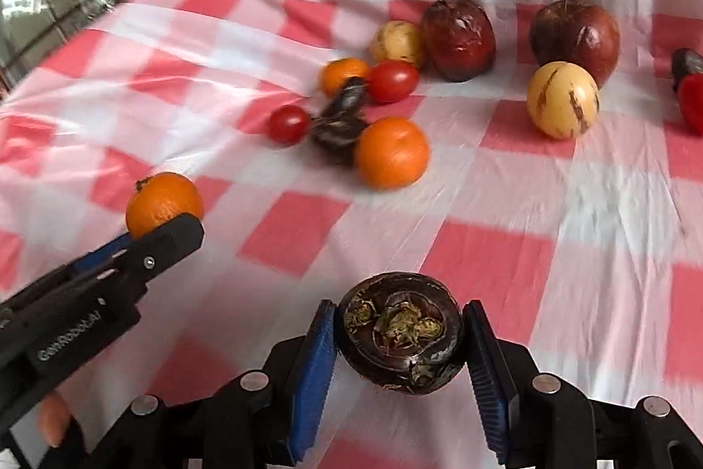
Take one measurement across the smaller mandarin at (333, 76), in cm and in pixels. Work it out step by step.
True size ≈ 4.1 cm
Edges: (318, 86), (363, 60)
Size in pixels = sqrt((363 - 318)^2 + (86 - 60)^2) = 52 px
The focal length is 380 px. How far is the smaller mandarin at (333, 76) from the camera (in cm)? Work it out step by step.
Depth = focal length * true size / size in pixels = 380 * 4.1 / 52 = 30.0 cm
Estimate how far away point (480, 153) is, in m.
0.21
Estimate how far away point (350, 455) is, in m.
0.12
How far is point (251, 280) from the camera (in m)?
0.19
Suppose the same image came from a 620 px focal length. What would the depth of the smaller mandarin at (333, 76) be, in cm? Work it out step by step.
Depth = focal length * true size / size in pixels = 620 * 4.1 / 52 = 48.9 cm
